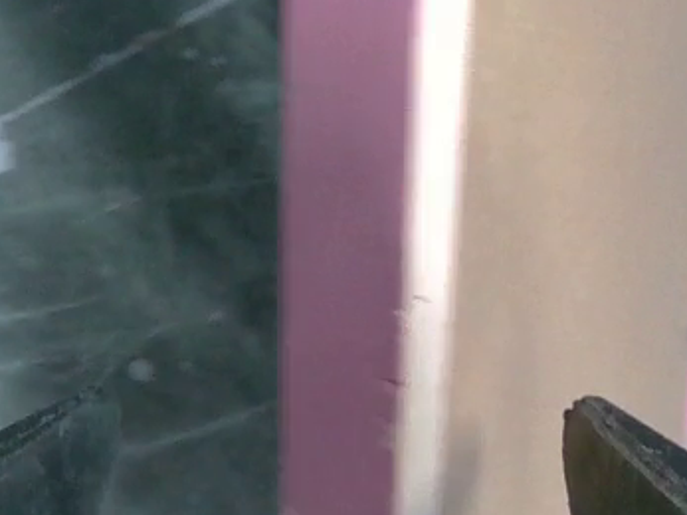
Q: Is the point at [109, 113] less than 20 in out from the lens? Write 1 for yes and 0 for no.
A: 1
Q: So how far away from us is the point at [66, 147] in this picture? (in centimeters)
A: ~24.1 cm
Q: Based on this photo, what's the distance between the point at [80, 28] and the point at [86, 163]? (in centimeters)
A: ~3.6 cm
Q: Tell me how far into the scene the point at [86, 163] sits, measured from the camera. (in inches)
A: ~9.7 in
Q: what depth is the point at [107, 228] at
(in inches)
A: ~10.0 in
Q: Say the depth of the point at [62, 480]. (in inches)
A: ~4.8 in
